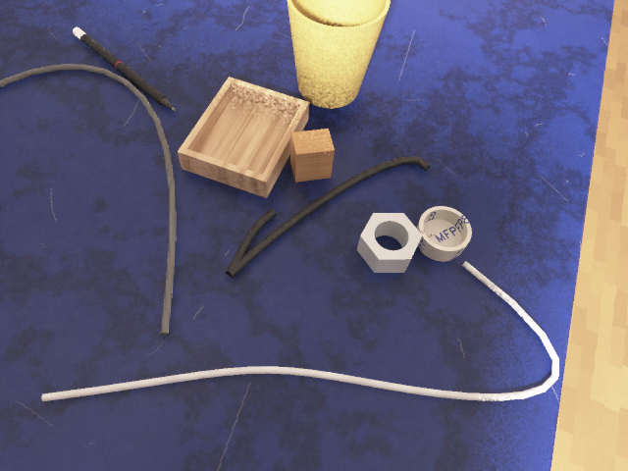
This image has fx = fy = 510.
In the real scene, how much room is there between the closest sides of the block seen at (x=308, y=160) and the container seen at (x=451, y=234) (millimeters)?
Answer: 79 mm.
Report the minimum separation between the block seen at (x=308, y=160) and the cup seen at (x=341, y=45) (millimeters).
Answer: 51 mm.
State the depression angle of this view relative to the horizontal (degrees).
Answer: 59°.
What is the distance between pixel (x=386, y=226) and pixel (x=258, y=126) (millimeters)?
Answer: 141 mm.
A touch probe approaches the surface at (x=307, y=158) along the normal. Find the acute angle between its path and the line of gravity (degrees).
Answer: 89°.
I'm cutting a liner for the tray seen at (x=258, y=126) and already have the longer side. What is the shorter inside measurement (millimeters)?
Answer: 62 mm.
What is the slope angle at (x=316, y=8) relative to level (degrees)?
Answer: 82°.
